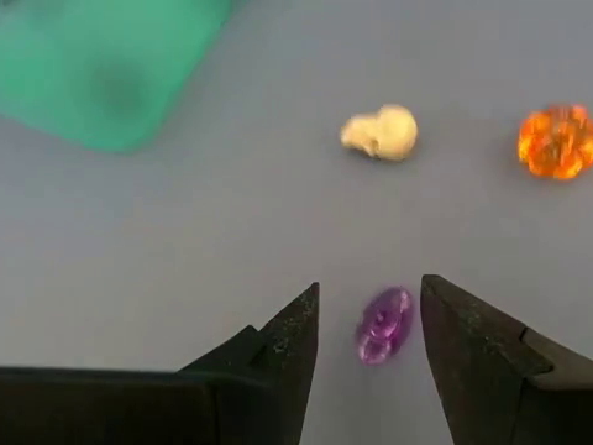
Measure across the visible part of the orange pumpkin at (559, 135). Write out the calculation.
Physical span ≈ 2.3 cm
Endpoints: (559, 106), (559, 178)
Span in the image = 178 − 106 = 72 px
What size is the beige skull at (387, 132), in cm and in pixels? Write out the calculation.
Physical span ≈ 2.6 cm
Endpoints: (340, 132), (418, 132)
Span in the image = 418 − 340 = 78 px
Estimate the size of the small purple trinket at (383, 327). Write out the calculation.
Physical span ≈ 2.5 cm
Endpoints: (369, 364), (400, 287)
Span in the image = √((400 − 369)² + (364 − 287)²) = 83 px
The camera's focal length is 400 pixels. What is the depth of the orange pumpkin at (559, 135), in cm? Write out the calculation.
Depth = focal length × physical span ÷ span in the image = 400 × 2.3 ÷ 72 = 12.8 cm
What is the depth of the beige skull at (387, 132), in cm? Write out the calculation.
Depth = focal length × physical span ÷ span in the image = 400 × 2.6 ÷ 78 = 13.3 cm
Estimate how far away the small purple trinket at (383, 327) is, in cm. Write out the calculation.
Depth = focal length × physical span ÷ span in the image = 400 × 2.5 ÷ 83 = 12.0 cm
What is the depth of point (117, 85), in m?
0.139
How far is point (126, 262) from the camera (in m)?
0.143
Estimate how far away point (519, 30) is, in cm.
14.6
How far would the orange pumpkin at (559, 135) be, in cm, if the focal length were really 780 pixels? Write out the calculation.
Depth = focal length × physical span ÷ span in the image = 780 × 2.3 ÷ 72 = 24.9 cm
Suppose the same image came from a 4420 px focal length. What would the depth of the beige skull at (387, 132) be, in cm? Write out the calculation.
Depth = focal length × physical span ÷ span in the image = 4420 × 2.6 ÷ 78 = 147.3 cm
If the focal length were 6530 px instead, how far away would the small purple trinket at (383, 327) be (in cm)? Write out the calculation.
Depth = focal length × physical span ÷ span in the image = 6530 × 2.5 ÷ 83 = 196.7 cm
